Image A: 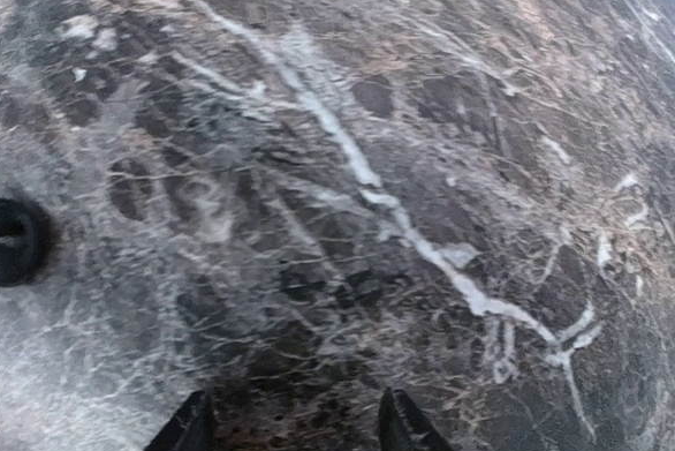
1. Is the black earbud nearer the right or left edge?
left
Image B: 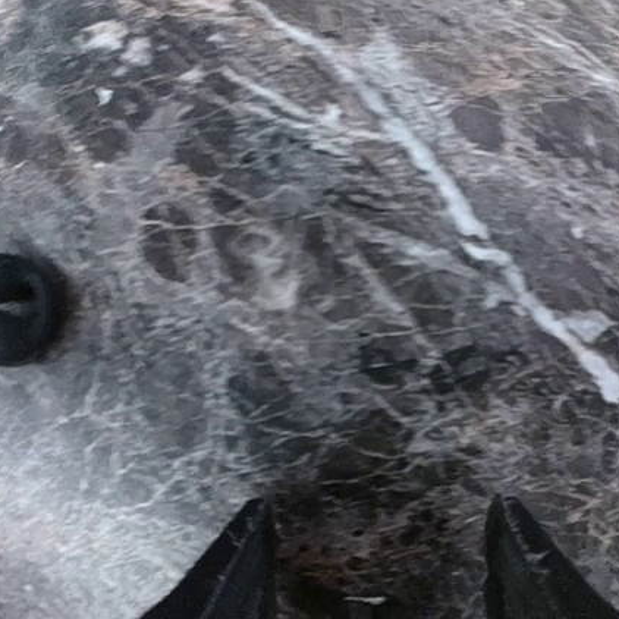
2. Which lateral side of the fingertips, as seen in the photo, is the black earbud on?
left
